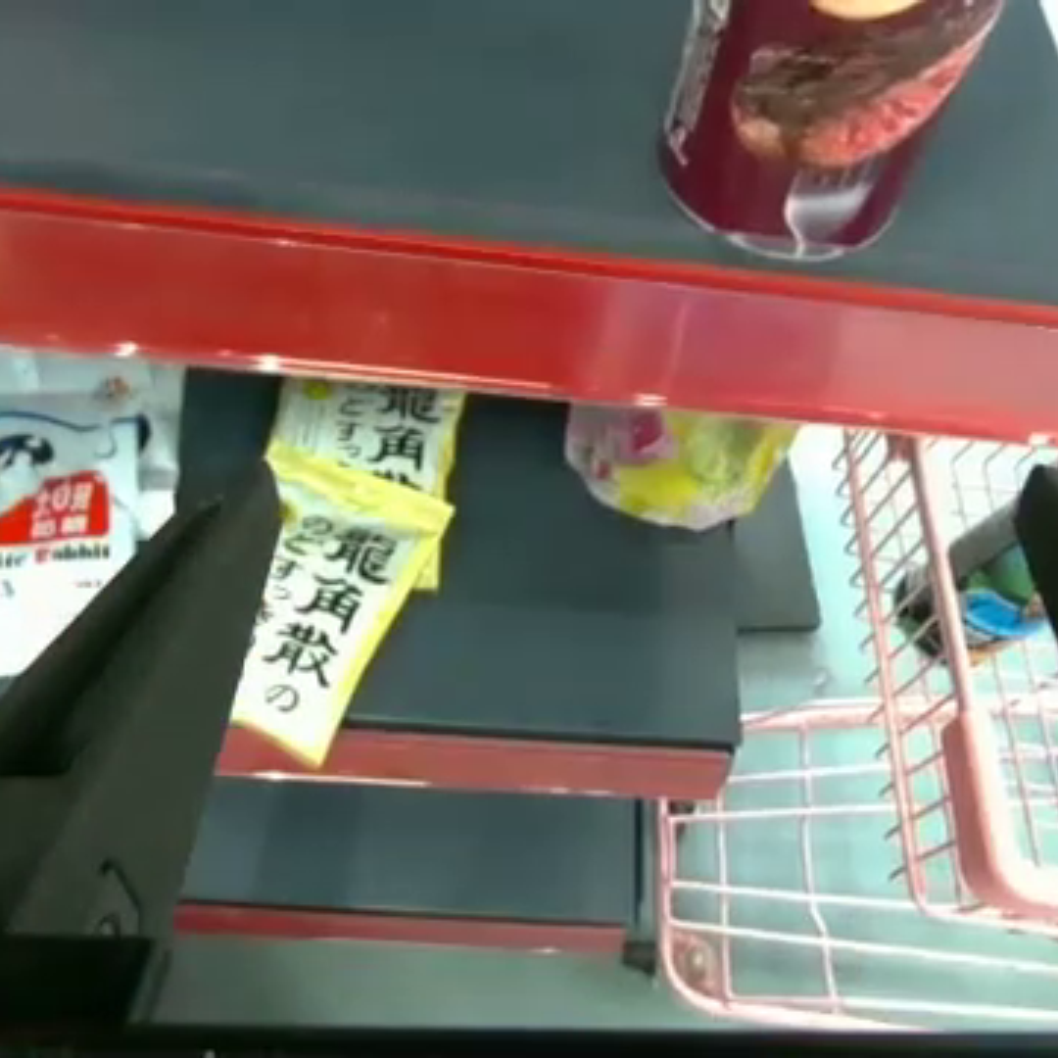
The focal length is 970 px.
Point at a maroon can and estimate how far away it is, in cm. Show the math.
Location: (827, 107)
Opposite edges: (662, 130), (933, 130)
Span in pixels = 933 - 662 = 271 px
Real span ~ 6.3 cm
Distance = focal length * real span / span in pixels = 970 * 6.3 / 271 = 22.5 cm
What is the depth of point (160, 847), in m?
0.09
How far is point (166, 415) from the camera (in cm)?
66.3
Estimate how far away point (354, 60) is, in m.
0.27
